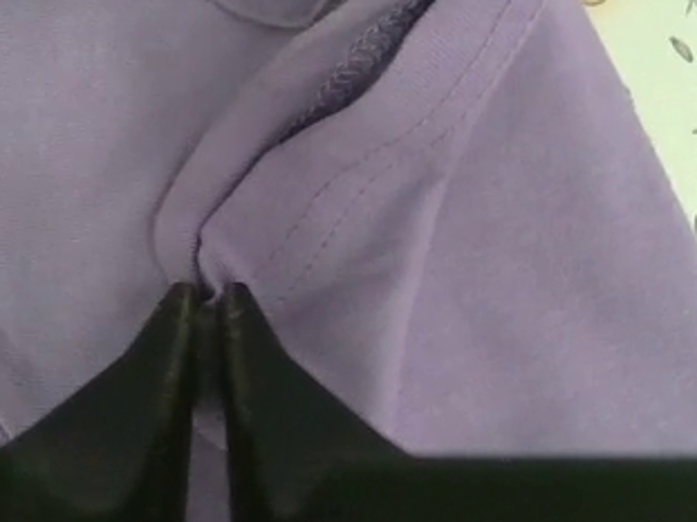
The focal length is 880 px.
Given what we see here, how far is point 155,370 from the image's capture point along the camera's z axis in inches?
4.01

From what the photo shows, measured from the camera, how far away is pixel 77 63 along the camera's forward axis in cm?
14.8

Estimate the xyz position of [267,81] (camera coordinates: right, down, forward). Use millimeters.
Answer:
(-13, -28, 138)

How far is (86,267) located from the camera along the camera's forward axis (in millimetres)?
151

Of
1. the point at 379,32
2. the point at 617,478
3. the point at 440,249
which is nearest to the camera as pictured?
the point at 617,478

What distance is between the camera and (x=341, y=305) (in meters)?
0.149

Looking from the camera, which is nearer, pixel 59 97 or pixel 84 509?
pixel 84 509

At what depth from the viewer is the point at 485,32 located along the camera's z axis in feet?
0.449

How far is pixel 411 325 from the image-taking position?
0.157 meters

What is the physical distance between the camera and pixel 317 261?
146mm

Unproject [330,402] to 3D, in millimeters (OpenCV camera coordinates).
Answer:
(-2, 15, 97)

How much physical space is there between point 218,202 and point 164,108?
0.020 meters

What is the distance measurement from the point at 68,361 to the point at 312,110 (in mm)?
61

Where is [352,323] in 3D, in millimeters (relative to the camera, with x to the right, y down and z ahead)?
(0, 10, 149)

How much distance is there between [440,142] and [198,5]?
0.158 ft

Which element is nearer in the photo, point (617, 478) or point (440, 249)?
point (617, 478)

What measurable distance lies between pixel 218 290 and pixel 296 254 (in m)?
0.014

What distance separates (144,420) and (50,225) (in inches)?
2.90

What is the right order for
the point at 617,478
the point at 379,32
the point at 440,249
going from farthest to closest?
the point at 440,249 → the point at 379,32 → the point at 617,478

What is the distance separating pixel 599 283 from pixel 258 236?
0.196ft

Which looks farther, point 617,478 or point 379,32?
point 379,32

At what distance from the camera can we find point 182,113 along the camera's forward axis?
0.150 meters

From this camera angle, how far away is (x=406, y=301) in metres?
0.153
